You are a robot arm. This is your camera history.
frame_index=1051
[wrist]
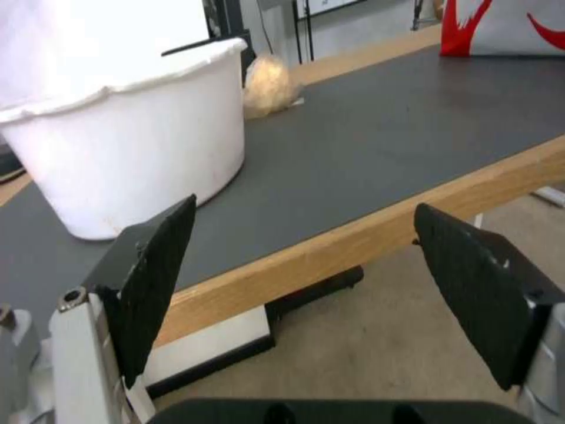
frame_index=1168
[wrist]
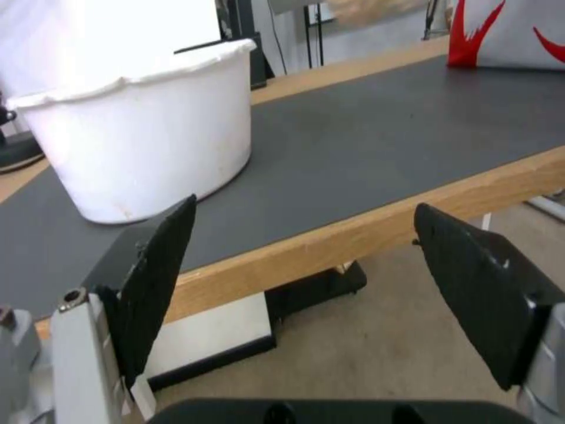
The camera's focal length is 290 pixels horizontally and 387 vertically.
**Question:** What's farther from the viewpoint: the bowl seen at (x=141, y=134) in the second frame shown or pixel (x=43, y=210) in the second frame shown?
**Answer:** pixel (x=43, y=210) in the second frame shown

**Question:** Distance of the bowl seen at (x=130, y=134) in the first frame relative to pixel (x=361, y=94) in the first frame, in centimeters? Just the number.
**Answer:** 34.6

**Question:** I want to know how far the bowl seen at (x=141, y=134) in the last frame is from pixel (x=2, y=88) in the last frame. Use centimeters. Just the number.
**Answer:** 78.2

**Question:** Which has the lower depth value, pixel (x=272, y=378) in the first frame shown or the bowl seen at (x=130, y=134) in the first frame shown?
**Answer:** bowl seen at (x=130, y=134) in the first frame shown

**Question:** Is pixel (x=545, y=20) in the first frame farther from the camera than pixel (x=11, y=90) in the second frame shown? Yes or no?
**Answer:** No.

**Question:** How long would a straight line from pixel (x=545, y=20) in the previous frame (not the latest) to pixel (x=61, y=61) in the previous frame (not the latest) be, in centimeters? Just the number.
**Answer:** 93.1

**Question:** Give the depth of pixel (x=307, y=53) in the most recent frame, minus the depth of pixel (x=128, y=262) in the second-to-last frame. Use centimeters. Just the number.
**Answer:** 307.6

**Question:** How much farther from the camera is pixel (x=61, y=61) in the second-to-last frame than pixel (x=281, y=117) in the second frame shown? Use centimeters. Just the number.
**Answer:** 23.3

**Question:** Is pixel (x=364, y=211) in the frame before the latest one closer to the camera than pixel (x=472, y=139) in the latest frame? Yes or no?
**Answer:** Yes.

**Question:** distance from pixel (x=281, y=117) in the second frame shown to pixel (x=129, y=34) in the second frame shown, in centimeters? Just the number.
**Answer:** 51.8

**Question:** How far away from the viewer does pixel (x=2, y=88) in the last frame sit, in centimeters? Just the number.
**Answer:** 70.1

